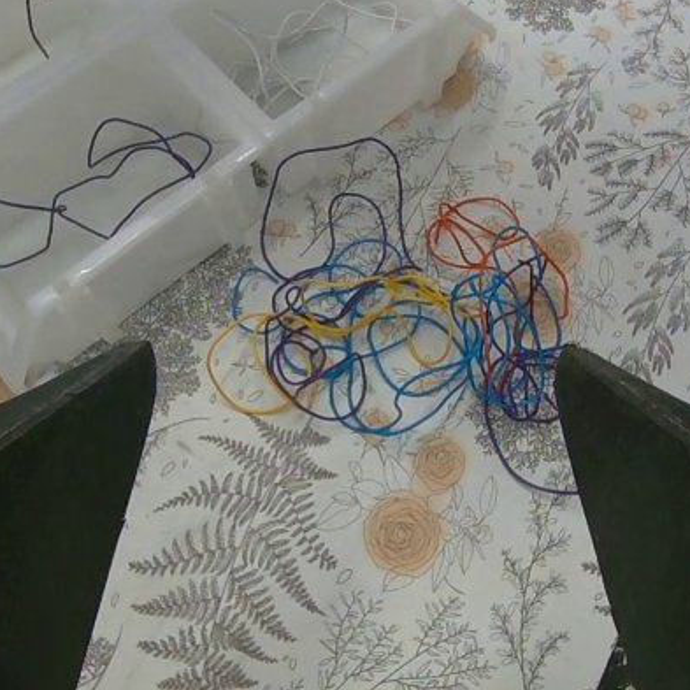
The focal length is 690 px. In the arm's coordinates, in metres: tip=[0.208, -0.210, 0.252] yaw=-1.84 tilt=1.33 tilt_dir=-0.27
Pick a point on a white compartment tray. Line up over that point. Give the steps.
White compartment tray: pixel (162, 57)
Spot straight below the gripper: (368, 510)
Error right in the image ≈ -0.115 m
Error up in the image ≈ 0.231 m
Image right, in the arm's axes = (cos(yaw), sin(yaw)) = (cos(-1.84), sin(-1.84)) = (-0.266, -0.964)
Image up, in the arm's axes = (-sin(yaw), cos(yaw)) = (0.964, -0.266)
Move = error right · image right + error up · image up = -0.115 · (-0.266, -0.964) + 0.231 · (0.964, -0.266) = (0.253, 0.049) m
Target = tip + move = (0.208, -0.210) + (0.253, 0.049) = (0.461, -0.161) m
Length of the move = √(0.253² + 0.049²) = 0.258 m
Already lined up (within 0.02 m)? 0.258 ≥ 0.02, so no
